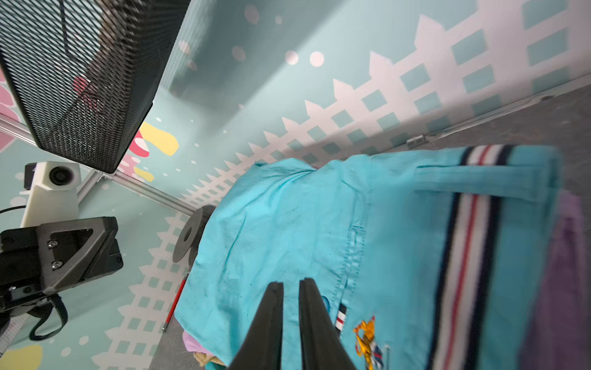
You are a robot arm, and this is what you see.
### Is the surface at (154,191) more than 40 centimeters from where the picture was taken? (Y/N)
Y

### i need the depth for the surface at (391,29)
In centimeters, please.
26.3

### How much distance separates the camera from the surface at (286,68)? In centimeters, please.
32.8

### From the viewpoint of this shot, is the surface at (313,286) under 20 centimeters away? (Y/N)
Y

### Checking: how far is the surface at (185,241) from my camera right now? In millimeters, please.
810

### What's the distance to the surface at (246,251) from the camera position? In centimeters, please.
29.1

